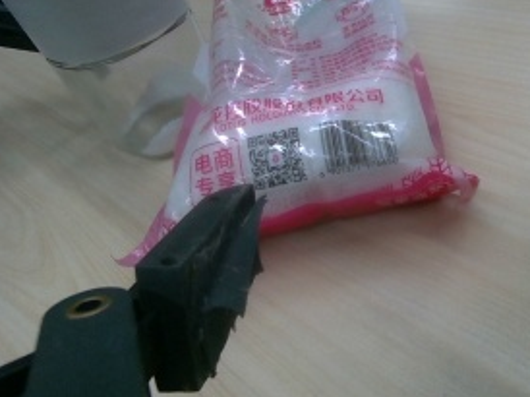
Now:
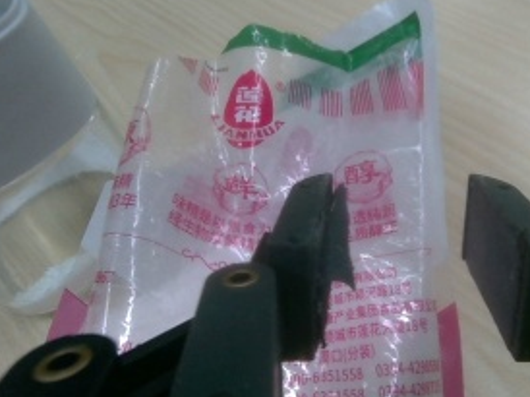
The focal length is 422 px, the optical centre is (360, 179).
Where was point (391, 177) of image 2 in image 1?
[368, 5]
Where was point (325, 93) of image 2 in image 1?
out of view
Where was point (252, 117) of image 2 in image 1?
out of view
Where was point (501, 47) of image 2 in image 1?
out of view
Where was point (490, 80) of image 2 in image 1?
[439, 0]
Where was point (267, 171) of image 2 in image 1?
[296, 26]
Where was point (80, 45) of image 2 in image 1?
hidden
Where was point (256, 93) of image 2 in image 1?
out of view
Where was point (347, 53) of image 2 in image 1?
out of view
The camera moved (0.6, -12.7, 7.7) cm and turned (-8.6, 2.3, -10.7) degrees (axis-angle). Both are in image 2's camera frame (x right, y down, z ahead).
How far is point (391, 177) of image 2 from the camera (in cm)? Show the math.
Same point in image 1: (368, 5)
Lens distortion: small
With the camera's turn undone = (368, 5) rotated by (8.6, -2.3, 10.7) degrees = (392, -71)
Parallax in y = -71 - 177 = -248 px
Pixels from centre = -71 - 179 = -250 px
Depth = (focal length * move down - pixels from centre * move ahead) / parallax = (422 * (-12.7) - (-250) * 7.7) / (-248) = (-5359.4 - (-1925)) / (-248) = -3434.4 / (-248) = 13.8 cm
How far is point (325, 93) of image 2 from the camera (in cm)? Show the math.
Same point in image 1: out of view, so can't triangulate
Depth ~ 16.5 cm
